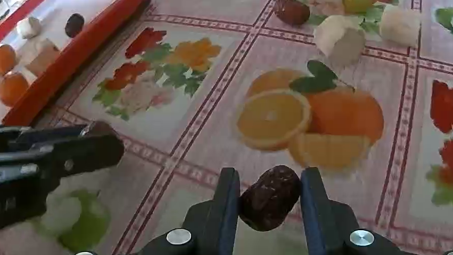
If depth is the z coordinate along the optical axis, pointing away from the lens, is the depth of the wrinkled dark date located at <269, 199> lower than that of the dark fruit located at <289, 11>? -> Yes.
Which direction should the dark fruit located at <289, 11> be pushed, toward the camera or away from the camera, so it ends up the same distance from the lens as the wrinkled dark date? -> Toward the camera.
